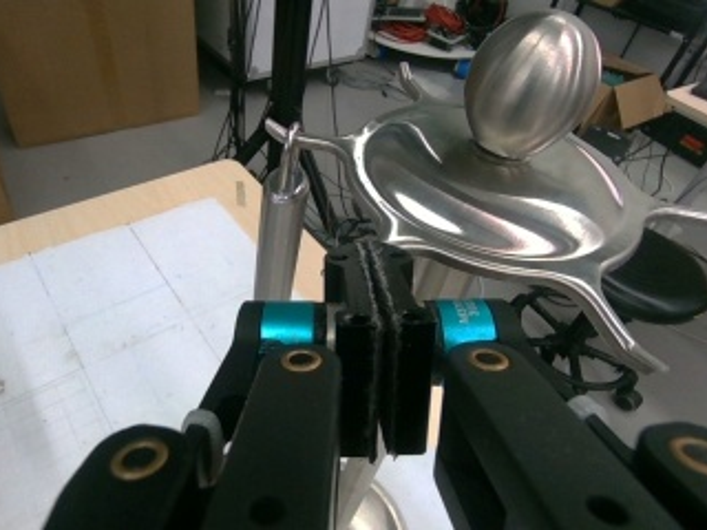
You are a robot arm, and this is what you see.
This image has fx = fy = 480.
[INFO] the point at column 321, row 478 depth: 4.9cm
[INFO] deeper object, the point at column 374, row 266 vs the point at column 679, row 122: the point at column 679, row 122
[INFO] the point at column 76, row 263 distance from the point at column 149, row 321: 13.8cm
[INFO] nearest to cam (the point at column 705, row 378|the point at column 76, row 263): the point at column 76, row 263
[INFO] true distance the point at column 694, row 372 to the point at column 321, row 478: 179.6cm
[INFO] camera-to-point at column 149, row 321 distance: 53.9cm
